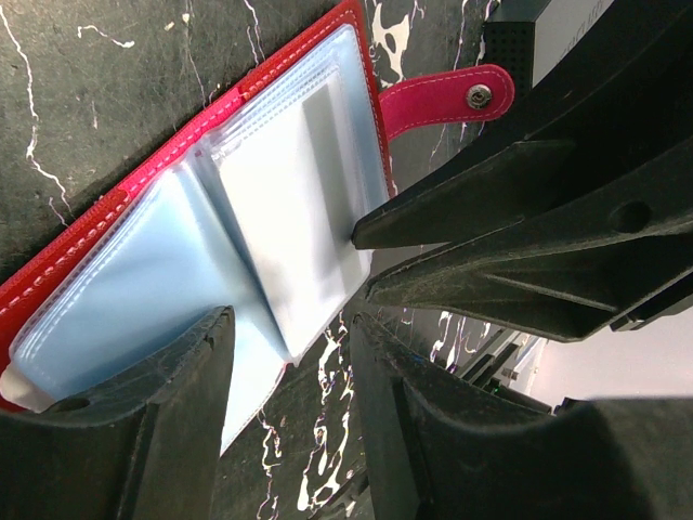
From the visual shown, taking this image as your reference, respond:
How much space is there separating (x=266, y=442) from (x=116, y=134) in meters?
0.144

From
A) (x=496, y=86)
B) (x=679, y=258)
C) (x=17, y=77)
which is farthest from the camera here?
(x=496, y=86)

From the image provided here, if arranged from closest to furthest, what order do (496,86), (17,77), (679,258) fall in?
(17,77), (679,258), (496,86)

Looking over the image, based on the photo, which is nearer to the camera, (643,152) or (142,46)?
(142,46)

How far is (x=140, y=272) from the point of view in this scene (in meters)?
0.111

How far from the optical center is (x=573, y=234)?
0.136 m

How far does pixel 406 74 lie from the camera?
203 mm

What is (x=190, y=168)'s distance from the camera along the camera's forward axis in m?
0.118

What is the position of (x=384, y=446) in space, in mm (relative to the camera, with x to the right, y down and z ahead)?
(7, 36, 91)

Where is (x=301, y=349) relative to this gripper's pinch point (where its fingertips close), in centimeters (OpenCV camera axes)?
(0.1, 1.5, 2.8)

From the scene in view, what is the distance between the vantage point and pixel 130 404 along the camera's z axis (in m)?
0.072

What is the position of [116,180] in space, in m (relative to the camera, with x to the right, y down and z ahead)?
(-0.056, -0.019, 0.109)

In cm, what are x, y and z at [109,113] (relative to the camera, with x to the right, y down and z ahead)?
(-5.5, -3.4, 10.3)

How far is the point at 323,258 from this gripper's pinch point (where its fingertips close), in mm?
31

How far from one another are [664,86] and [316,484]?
0.748ft

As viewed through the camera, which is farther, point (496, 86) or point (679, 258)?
point (496, 86)

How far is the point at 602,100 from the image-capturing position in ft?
0.477

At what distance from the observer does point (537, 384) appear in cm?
76.5

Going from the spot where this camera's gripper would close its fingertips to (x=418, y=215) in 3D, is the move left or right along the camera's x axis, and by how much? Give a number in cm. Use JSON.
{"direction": "right", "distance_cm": 4.4}

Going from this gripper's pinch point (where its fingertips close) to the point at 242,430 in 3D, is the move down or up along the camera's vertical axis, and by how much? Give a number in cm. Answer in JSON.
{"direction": "down", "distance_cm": 4.8}

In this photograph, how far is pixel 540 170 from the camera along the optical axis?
0.166 meters

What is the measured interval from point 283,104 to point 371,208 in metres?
0.068

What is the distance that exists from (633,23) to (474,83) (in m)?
0.046

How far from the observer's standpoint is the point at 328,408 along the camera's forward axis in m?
0.235

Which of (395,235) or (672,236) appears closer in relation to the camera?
(672,236)

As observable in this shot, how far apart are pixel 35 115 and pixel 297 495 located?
214 mm

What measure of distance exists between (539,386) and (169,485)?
78.1 centimetres
